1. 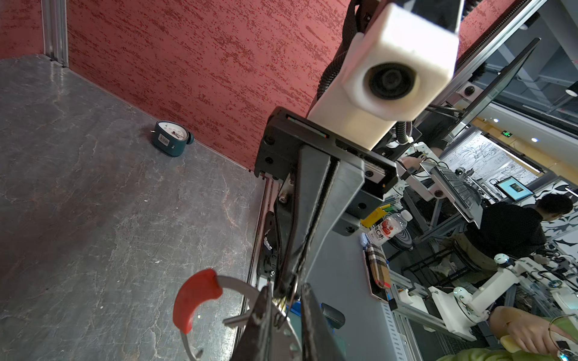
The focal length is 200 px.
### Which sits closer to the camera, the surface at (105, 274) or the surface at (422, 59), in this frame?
the surface at (422, 59)

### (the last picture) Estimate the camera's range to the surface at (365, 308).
62.0 cm

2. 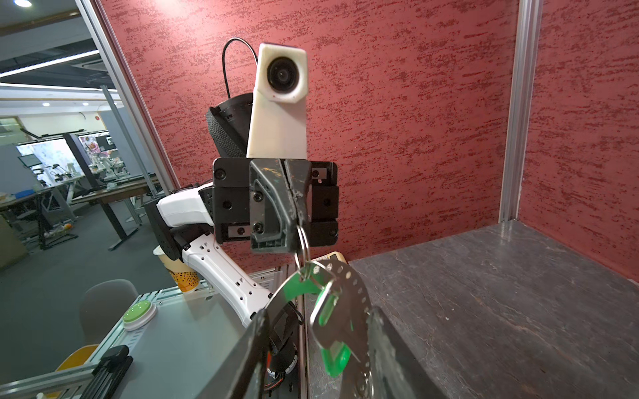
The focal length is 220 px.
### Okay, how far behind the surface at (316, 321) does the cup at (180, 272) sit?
62.8 cm

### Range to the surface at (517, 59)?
60.6 cm

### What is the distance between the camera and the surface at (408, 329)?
49.1 cm

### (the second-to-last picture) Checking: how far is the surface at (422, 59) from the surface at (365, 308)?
71.1 cm

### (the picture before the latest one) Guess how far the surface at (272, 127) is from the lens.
13.2 cm

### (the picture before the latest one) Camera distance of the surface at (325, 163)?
12.7 cm

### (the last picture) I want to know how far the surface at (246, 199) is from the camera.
17.4 cm

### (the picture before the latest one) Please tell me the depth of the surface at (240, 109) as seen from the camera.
69.1 cm

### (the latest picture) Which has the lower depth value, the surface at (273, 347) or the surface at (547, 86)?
the surface at (273, 347)

